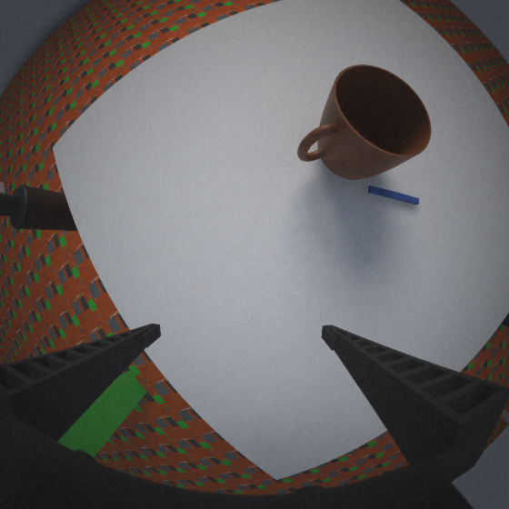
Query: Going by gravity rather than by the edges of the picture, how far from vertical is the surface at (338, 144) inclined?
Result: 2 deg.
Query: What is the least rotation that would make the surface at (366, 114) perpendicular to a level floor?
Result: 7 deg.
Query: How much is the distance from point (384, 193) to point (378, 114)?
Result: 0.10 m.
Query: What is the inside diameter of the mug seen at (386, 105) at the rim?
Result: 0.09 m.
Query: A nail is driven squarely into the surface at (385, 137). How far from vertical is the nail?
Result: 83 deg.
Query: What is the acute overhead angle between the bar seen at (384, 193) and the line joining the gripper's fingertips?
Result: 7 deg.
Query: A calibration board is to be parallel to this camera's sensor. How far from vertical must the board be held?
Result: 86 deg.
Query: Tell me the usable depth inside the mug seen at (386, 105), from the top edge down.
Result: 0.11 m.
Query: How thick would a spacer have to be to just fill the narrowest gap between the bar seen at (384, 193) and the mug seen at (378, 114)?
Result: 0.01 m.
